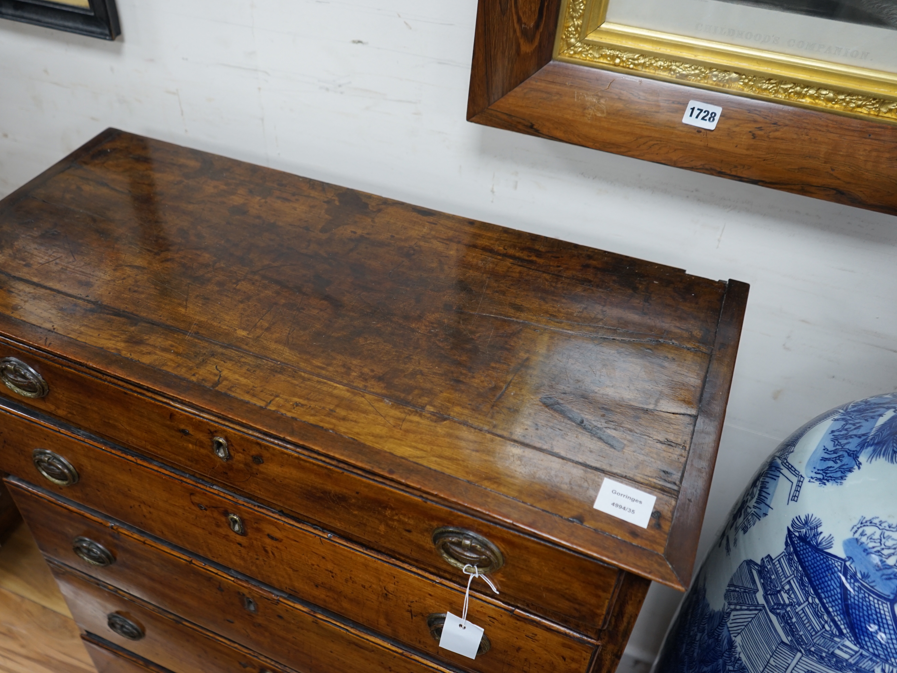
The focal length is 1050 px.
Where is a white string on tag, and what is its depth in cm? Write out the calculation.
Pixel: (469, 581)
Opposite edges: (462, 619), (477, 567)
Apparent size = sqrt((477 - 462)^2 + (619 - 567)^2) = 54 px
Physical size: about 5.4 cm
Distance from the camera = focal length * physical size / apparent size = 1050 * 5.4 / 54 = 105.0 cm
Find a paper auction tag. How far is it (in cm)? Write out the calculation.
Pixel: (624, 503)
Opposite edges: (598, 493), (651, 512)
Apparent size = sqrt((651 - 598)^2 + (512 - 493)^2) = 56 px
Physical size: about 5.2 cm
Distance from the camera = focal length * physical size / apparent size = 1050 * 5.2 / 56 = 97.5 cm
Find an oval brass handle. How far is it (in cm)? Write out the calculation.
Pixel: (467, 549)
Opposite edges: (431, 535), (503, 562)
Apparent size = sqrt((503 - 431)^2 + (562 - 535)^2) = 77 px
Physical size: about 7.5 cm
Distance from the camera = focal length * physical size / apparent size = 1050 * 7.5 / 77 = 102.3 cm
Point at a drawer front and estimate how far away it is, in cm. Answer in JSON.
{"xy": [290, 481], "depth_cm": 109.7}
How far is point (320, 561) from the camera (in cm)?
116.3
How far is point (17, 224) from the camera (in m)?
1.277
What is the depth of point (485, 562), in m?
1.035
